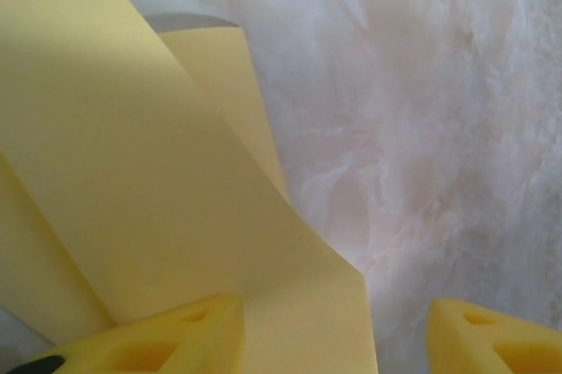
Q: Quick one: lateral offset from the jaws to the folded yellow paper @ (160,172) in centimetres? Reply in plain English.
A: To line the gripper up with the folded yellow paper @ (160,172), it needs to move 3.4 centimeters left.
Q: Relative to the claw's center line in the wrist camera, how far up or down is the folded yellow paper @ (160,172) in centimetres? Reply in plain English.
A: For the arm to point straight at the folded yellow paper @ (160,172), its up/down shift in the gripper's own frame is 3.5 centimeters up.
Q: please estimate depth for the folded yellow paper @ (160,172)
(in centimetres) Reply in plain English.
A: The depth of the folded yellow paper @ (160,172) is 8.1 centimeters.
